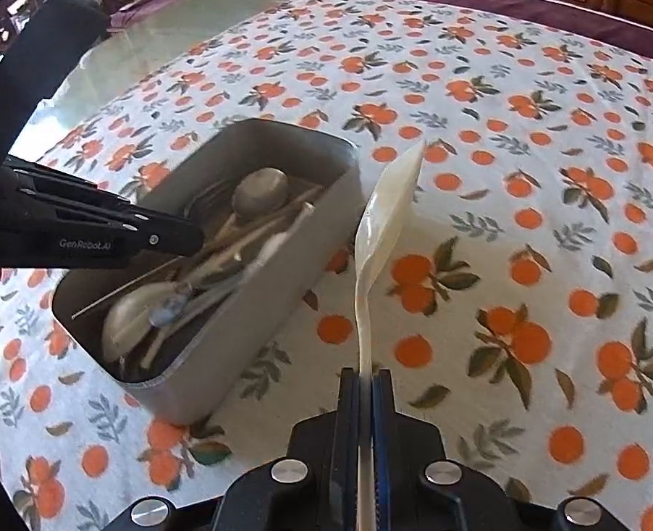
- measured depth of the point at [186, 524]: 7.0 cm
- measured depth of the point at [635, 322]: 23.0 cm
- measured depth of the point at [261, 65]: 52.7 cm
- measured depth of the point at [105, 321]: 26.3 cm
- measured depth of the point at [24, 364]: 28.1 cm
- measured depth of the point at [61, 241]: 14.5 cm
